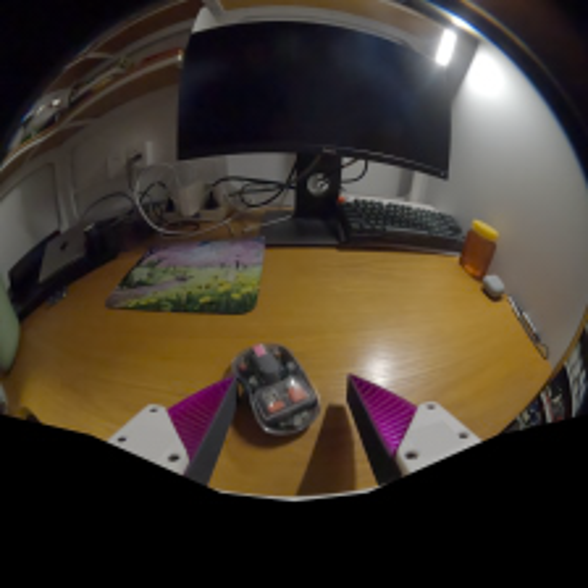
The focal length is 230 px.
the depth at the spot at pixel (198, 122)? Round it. 29 centimetres
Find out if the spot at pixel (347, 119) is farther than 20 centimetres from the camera yes
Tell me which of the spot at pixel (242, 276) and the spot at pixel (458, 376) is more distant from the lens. the spot at pixel (242, 276)
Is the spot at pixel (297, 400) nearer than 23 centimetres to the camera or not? yes
